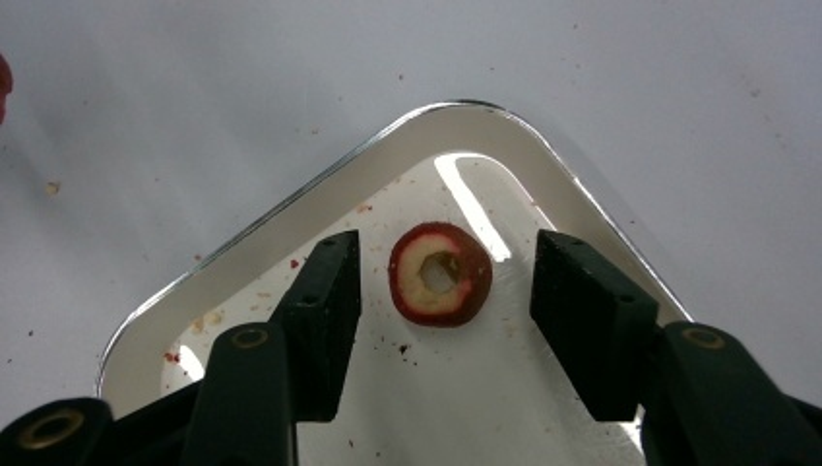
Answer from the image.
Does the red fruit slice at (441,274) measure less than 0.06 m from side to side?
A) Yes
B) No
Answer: A
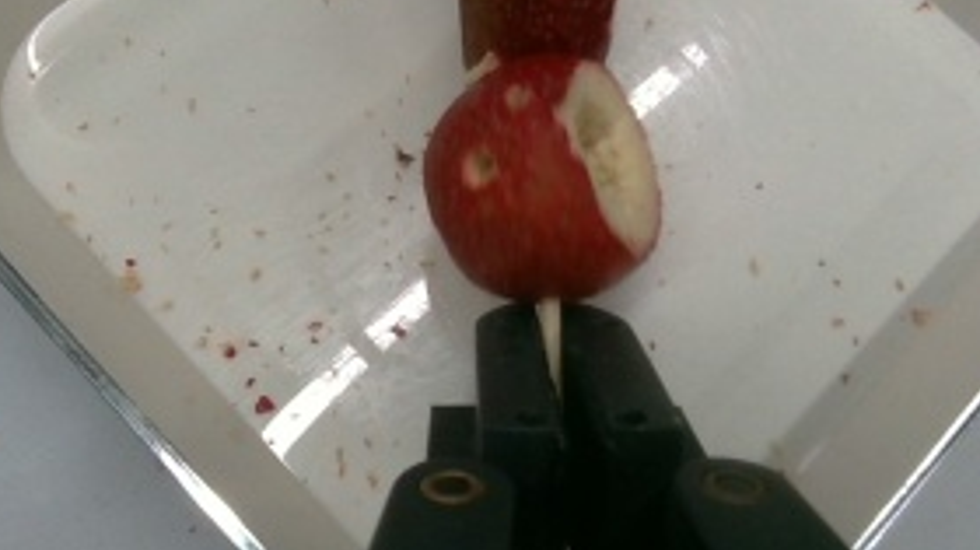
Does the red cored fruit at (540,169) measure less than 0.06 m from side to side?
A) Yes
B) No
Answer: A
